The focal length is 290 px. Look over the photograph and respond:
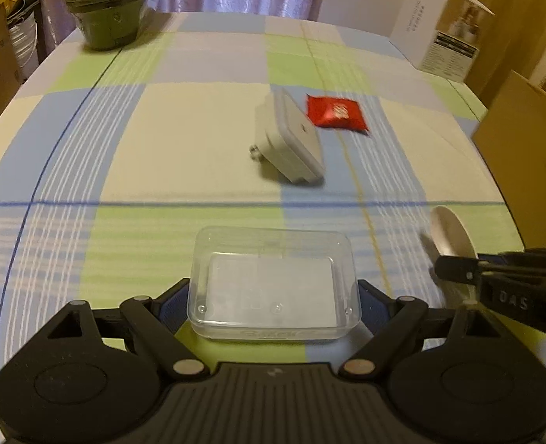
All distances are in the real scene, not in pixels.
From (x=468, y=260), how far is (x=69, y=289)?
0.909 feet

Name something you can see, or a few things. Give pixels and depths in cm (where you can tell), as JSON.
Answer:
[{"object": "grey square plug", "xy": [291, 135], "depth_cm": 19.6}, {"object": "red packet", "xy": [336, 115], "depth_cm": 28.1}, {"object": "white carton", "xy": [435, 34], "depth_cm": 38.1}, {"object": "clear plastic container", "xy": [274, 260]}, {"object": "wrapped dark green bowl", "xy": [108, 7], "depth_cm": 26.0}, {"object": "brown cardboard box", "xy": [532, 151]}]

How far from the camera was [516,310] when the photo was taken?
108mm

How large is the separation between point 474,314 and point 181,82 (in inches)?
13.40

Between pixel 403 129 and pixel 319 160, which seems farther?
pixel 403 129

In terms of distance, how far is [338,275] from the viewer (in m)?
0.141

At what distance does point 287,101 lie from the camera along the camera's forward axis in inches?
8.52

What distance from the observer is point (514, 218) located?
268 mm

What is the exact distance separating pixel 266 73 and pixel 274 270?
0.937ft

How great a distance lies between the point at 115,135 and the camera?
241 mm

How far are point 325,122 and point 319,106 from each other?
0.021 meters

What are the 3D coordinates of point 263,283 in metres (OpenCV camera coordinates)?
(-0.004, 0.029, 0.137)

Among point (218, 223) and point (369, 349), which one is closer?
point (369, 349)

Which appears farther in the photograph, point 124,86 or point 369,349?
point 124,86

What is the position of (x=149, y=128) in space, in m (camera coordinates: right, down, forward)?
(-0.119, -0.089, 0.253)

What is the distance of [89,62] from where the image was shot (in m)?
0.309

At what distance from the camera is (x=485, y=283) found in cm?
13.6

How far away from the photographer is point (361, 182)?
255mm
